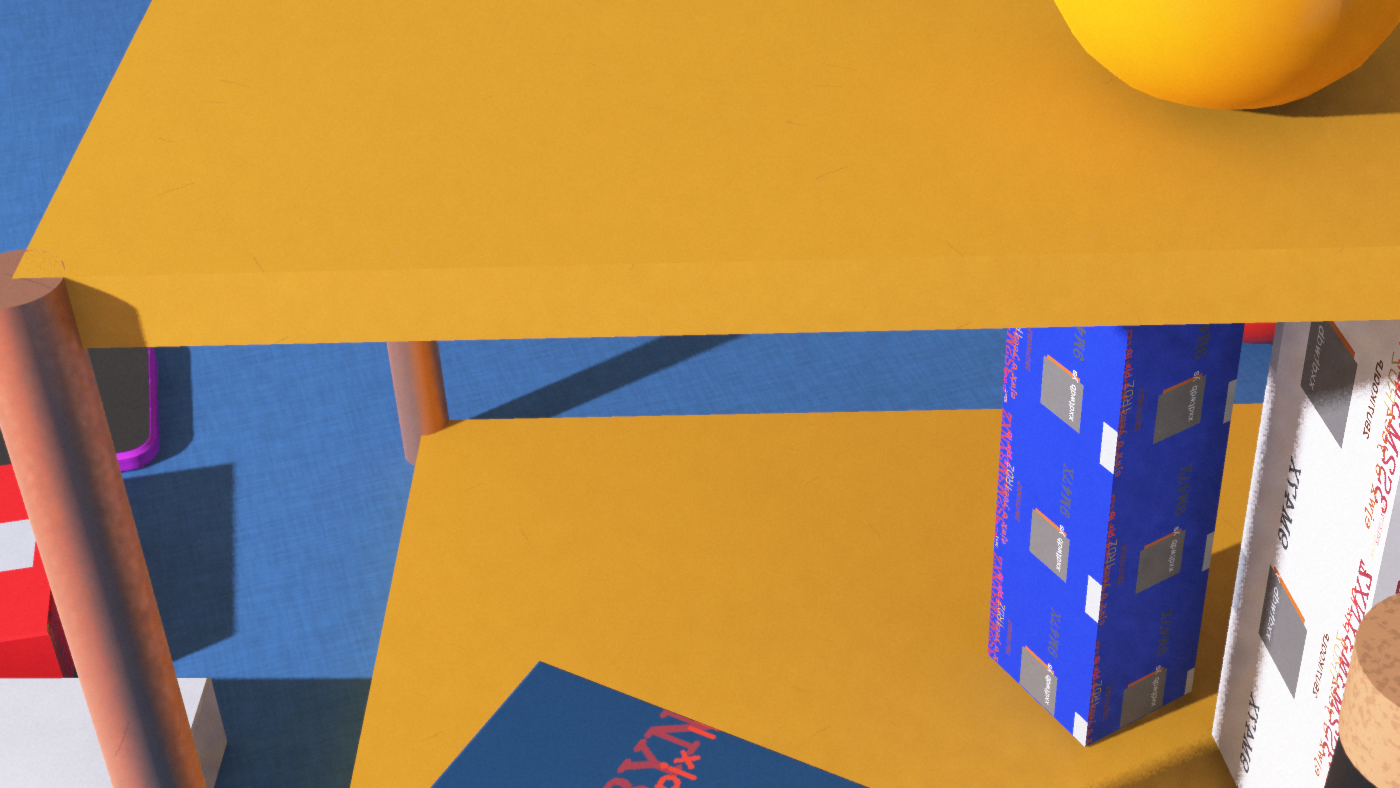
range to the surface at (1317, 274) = 32.6 cm
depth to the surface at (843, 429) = 69.7 cm
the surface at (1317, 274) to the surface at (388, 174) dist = 15.4 cm
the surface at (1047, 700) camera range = 58.7 cm
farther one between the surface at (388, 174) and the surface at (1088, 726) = The surface at (1088, 726)
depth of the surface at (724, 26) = 39.1 cm
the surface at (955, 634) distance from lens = 61.6 cm
